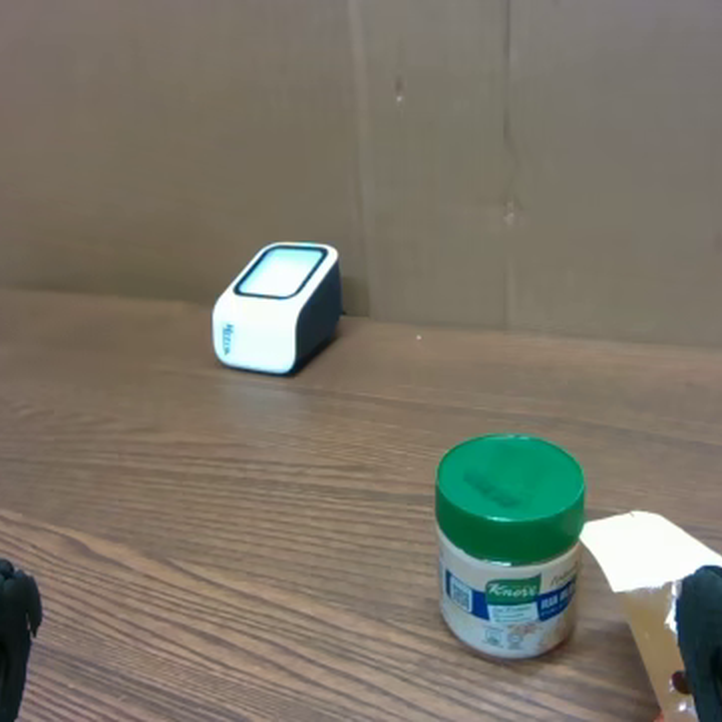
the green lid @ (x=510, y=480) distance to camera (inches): 11.2
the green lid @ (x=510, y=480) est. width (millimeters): 60
